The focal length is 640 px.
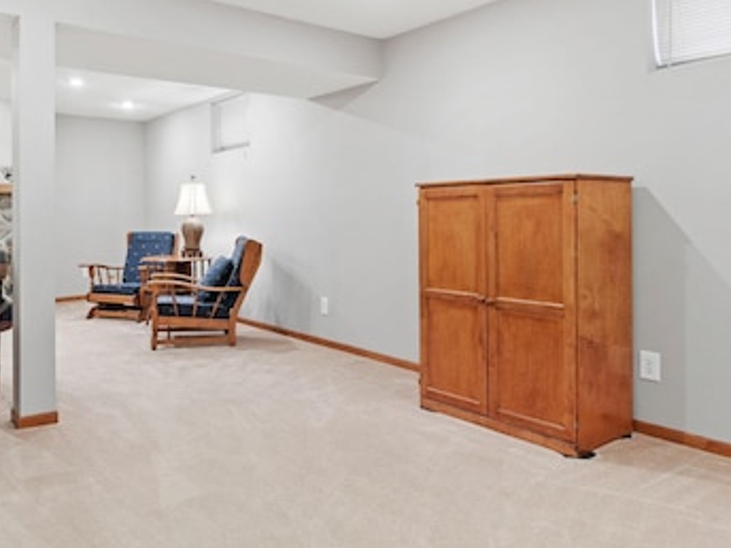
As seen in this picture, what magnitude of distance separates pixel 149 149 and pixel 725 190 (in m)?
6.87

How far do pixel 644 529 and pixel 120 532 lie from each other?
1.81 meters

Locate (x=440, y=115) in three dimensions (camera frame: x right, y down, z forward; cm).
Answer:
(50, -109, 436)

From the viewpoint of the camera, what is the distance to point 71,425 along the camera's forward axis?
322 cm

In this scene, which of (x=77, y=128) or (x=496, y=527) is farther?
(x=77, y=128)

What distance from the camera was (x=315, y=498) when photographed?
8.25ft

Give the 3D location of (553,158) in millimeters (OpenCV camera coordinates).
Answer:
(1057, -674, 3759)

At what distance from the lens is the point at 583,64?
358 cm

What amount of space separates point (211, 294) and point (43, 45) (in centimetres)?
264

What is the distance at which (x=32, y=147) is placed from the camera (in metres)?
3.09

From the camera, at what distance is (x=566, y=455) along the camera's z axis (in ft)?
10.1

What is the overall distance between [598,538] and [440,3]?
10.1ft

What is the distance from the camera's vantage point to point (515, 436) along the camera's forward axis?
3311 millimetres

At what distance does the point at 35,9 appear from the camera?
10.1ft

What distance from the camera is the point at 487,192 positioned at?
339 centimetres

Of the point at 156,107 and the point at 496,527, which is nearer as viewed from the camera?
the point at 496,527

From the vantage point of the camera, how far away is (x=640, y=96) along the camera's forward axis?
11.1 feet

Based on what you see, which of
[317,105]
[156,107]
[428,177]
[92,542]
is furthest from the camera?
[156,107]

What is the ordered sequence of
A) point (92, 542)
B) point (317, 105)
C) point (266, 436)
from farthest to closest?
point (317, 105)
point (266, 436)
point (92, 542)

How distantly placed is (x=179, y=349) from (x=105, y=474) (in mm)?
2539

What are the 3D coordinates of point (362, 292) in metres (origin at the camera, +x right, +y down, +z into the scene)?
(-0.05, 0.13, 5.05)

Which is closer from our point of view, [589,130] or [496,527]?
[496,527]

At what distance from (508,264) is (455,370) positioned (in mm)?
683
